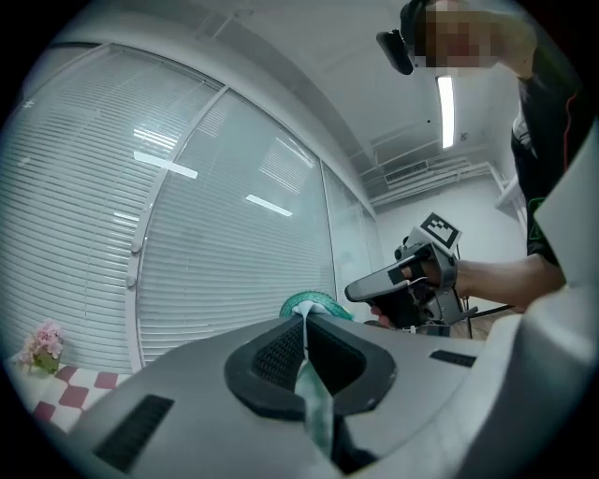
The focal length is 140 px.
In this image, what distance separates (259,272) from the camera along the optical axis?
1.969ft

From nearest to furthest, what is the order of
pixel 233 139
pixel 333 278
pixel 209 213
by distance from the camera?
pixel 209 213
pixel 233 139
pixel 333 278

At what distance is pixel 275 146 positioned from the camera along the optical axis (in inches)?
34.88

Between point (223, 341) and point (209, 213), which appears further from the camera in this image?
point (209, 213)

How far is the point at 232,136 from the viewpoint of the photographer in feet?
2.058

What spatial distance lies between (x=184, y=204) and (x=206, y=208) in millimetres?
82

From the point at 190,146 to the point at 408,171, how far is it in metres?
3.176

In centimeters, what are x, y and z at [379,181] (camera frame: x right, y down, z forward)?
(175.4, -136.2, 282.4)

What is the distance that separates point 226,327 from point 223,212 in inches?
17.63

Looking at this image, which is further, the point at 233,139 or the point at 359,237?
the point at 359,237

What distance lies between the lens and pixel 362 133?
6.269ft

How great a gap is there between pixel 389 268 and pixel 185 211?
0.604 metres

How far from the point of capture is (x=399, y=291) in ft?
0.573

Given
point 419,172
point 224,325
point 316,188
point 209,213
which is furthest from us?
point 419,172

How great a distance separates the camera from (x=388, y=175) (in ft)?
7.746

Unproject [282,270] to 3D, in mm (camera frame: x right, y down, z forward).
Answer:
(-99, 145, 696)

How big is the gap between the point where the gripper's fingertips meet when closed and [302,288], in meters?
0.694

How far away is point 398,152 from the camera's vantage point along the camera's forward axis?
7.083ft

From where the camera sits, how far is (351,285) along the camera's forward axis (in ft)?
0.573

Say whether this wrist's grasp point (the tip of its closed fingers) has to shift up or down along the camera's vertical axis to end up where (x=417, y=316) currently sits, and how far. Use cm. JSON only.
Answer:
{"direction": "down", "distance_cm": 5.8}

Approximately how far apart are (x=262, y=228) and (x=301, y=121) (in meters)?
1.433

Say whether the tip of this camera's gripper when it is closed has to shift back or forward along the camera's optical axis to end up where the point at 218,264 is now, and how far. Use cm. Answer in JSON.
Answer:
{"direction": "forward", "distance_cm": 36.6}

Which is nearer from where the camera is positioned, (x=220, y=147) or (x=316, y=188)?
(x=220, y=147)

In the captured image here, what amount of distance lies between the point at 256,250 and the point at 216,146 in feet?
1.806

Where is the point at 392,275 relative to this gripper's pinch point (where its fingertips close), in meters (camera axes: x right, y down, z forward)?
(0.104, -0.012, 0.045)

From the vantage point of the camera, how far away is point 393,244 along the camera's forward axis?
105.55 inches

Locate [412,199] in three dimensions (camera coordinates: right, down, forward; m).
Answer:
(2.436, -0.937, 2.592)
